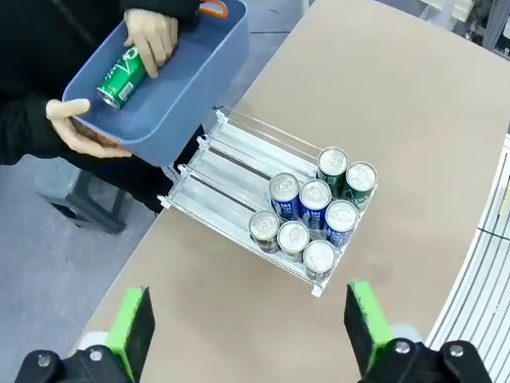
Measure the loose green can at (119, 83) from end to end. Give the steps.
Real span ≈ 8.8 cm
Opposite edges: (105, 101), (141, 57)
Span in the image = √((141 - 105)² + (101 - 57)²) = 57 px
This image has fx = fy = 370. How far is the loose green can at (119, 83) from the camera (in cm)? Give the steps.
Distance from the camera = focal length × real span / span in the image = 370 × 8.8 / 57 = 57.1 cm
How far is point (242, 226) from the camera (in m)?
0.725
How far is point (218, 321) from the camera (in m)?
0.666
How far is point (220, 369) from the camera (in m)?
0.630
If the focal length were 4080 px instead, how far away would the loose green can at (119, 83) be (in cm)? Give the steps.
Distance from the camera = focal length × real span / span in the image = 4080 × 8.8 / 57 = 629.9 cm
